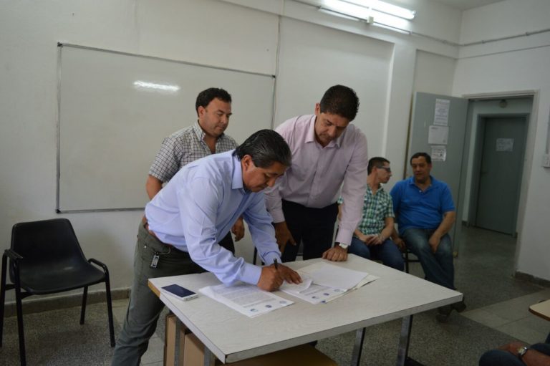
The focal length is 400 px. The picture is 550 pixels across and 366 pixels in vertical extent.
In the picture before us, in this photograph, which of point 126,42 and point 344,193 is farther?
point 126,42

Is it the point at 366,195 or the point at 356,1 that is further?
the point at 356,1

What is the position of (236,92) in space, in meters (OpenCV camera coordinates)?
(-0.34, -0.81, 3.61)

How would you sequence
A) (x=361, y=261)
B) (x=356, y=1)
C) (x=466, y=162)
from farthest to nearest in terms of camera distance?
(x=466, y=162) → (x=356, y=1) → (x=361, y=261)

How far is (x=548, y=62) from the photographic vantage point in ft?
14.3

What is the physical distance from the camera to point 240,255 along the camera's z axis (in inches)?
149

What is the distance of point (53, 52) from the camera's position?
2846mm

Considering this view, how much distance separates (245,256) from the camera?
12.6 feet

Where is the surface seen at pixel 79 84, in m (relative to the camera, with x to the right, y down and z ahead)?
(-1.42, -0.72, 2.94)

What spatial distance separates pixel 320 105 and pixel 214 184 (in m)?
0.80

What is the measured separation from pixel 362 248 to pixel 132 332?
1981mm

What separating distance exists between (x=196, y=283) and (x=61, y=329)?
1.71 meters

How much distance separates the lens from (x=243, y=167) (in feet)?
4.94

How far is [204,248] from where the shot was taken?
141 centimetres

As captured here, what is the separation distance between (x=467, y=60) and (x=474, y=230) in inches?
122

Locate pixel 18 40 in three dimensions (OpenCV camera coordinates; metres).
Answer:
(-1.74, -0.96, 2.73)

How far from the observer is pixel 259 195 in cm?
176

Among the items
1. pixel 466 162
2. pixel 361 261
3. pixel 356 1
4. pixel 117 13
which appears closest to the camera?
pixel 361 261

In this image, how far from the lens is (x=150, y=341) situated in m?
2.67

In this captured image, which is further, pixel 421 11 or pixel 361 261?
pixel 421 11

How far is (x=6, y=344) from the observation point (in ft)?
8.19

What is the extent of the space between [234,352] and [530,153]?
4530 millimetres

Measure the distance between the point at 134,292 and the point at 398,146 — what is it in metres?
3.79
